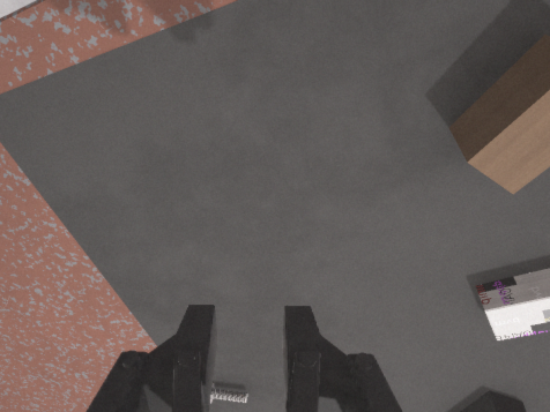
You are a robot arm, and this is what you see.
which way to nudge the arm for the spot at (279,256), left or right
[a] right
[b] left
[a] right
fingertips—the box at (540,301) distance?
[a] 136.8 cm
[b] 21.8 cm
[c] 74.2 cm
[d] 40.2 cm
[b] 21.8 cm
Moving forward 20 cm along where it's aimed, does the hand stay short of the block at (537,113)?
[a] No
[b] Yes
[a] No
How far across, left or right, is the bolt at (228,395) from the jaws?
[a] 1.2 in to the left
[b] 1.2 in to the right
[a] 1.2 in to the left
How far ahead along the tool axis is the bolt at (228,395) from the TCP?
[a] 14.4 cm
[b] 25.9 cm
[a] 14.4 cm
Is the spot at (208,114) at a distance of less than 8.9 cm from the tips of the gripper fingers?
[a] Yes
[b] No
[b] No
